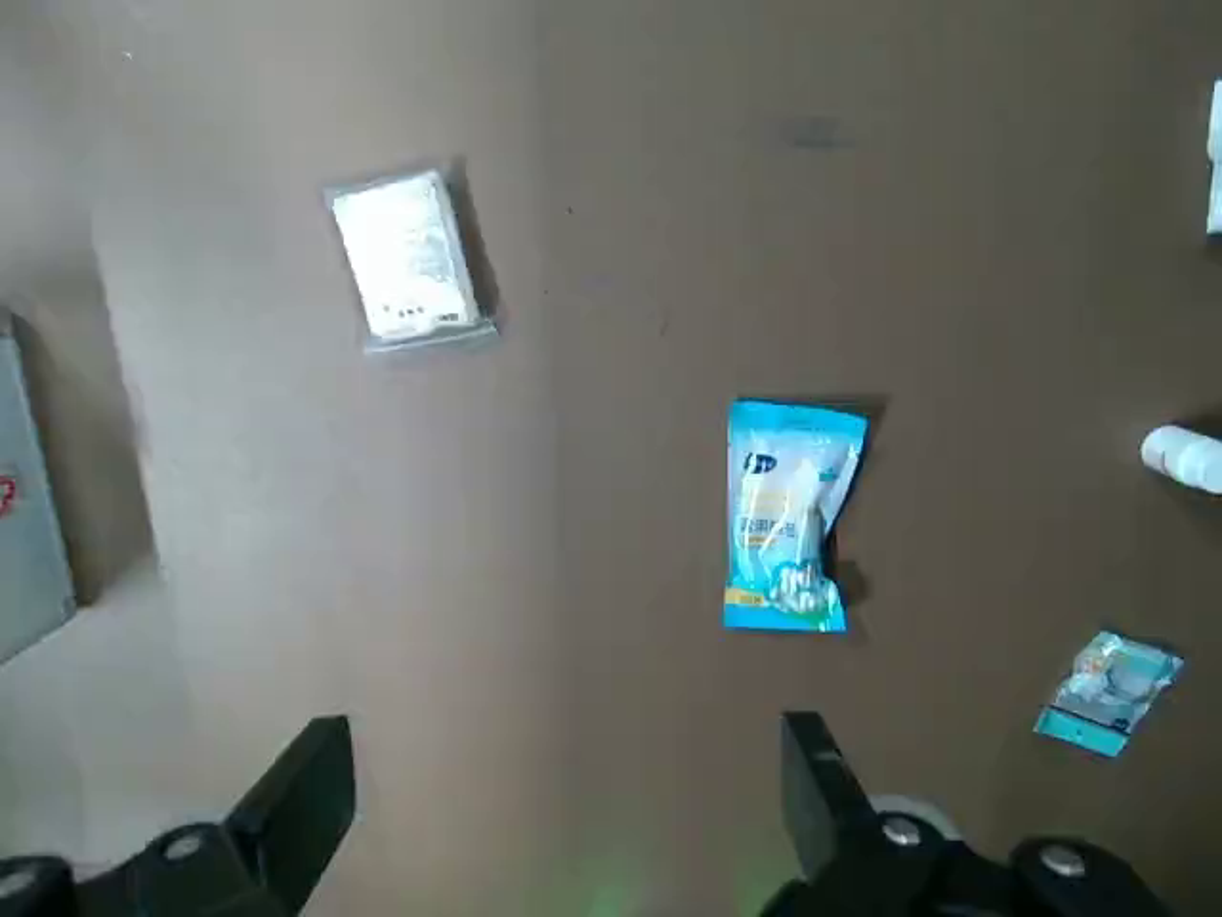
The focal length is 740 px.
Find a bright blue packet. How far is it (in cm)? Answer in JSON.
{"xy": [789, 511], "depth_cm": 52.9}
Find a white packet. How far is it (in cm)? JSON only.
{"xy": [411, 258], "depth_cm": 48.1}
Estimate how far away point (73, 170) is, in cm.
49.7
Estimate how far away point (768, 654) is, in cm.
58.2
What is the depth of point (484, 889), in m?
0.665
